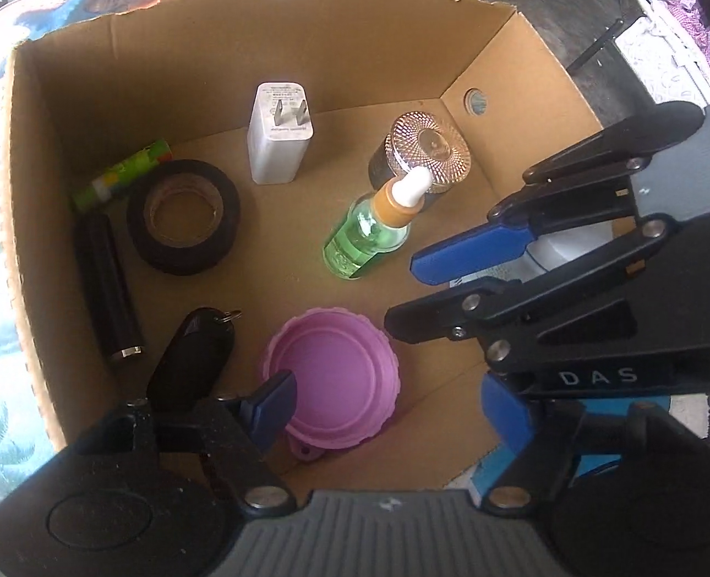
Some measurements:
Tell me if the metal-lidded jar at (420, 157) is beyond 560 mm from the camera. nope
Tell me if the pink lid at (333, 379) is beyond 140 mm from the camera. yep
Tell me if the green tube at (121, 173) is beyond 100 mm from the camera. yep
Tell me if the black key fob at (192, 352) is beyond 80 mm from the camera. yep
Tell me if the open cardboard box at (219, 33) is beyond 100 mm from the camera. yep
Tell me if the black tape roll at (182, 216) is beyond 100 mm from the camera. yep
